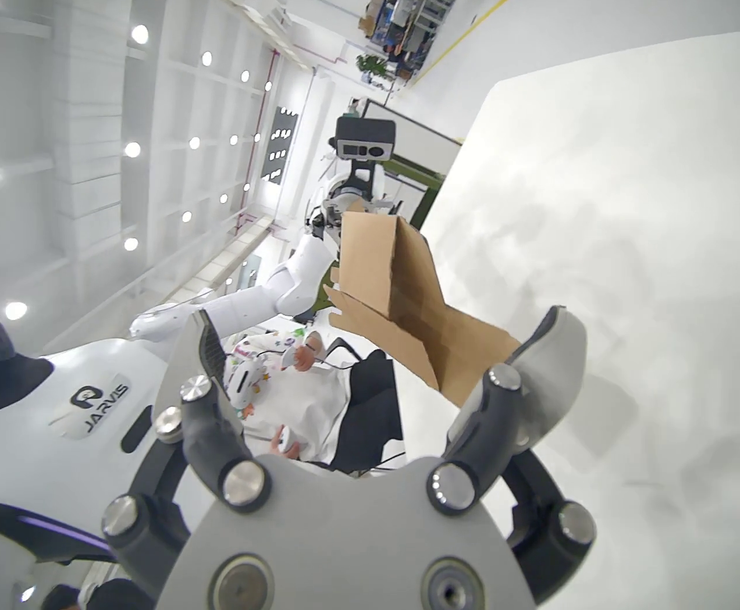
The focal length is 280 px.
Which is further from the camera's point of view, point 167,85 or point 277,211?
point 277,211

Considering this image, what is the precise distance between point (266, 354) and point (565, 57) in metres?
1.897

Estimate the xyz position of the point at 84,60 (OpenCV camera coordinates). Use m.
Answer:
(-3.391, -2.877, 2.587)

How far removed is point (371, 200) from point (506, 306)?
233mm

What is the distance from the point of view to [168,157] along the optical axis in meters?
4.220

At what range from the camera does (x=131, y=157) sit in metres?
3.787

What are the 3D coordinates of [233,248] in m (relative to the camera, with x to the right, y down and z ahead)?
(-3.159, -1.328, 6.156)

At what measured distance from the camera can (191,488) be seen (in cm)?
37.4

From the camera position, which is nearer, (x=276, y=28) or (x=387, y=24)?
(x=387, y=24)

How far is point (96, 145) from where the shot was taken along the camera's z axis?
3225mm

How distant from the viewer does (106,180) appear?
3.567m

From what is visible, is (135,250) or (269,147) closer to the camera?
(135,250)

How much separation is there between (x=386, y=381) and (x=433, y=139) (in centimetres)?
125.8

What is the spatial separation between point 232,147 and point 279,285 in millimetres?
6543

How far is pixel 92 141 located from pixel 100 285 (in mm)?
2144

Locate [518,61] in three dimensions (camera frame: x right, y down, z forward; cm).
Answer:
(92.5, -151.2, 154.2)

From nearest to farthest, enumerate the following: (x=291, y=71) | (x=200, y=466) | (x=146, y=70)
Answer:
(x=200, y=466), (x=146, y=70), (x=291, y=71)

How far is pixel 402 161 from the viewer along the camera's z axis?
3.323 feet

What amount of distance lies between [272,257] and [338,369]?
5753 millimetres

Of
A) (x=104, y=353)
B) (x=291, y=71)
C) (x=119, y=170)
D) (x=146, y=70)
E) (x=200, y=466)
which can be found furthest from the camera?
(x=291, y=71)

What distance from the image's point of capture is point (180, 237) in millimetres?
5298

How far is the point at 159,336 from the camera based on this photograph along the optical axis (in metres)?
0.530

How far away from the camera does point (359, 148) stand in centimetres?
30.0
